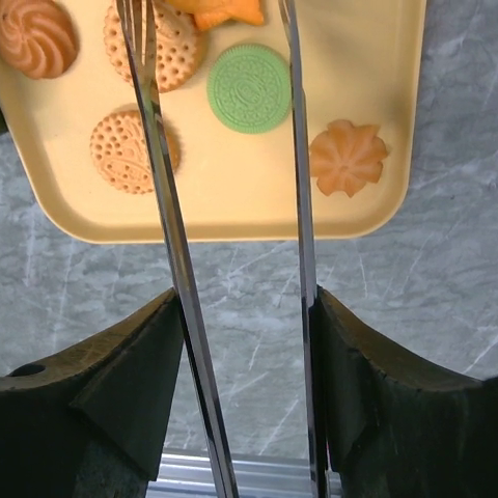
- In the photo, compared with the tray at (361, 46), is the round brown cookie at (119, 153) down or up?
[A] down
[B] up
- A
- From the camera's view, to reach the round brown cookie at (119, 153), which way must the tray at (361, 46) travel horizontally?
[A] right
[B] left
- B
